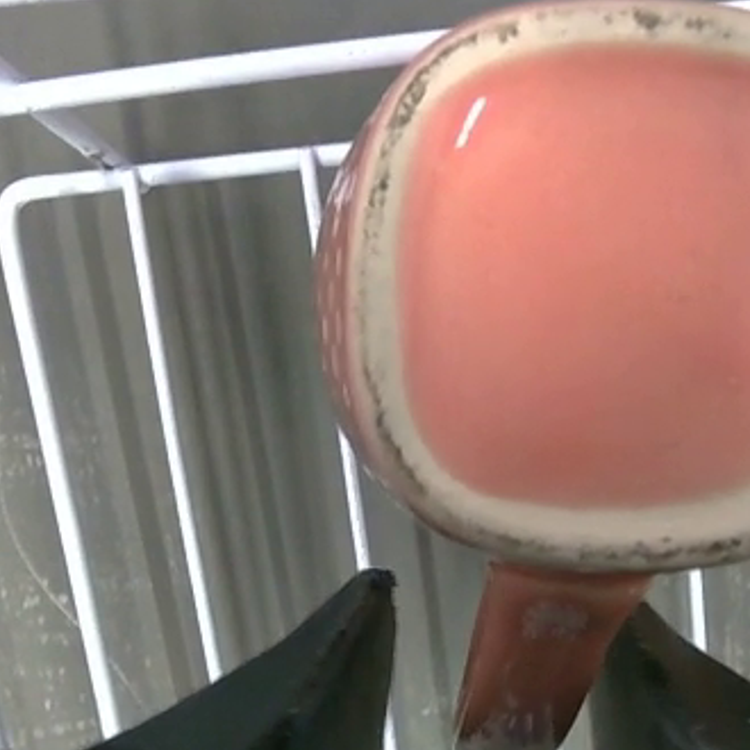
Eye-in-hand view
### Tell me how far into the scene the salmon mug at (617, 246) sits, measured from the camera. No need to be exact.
roughly 65 mm

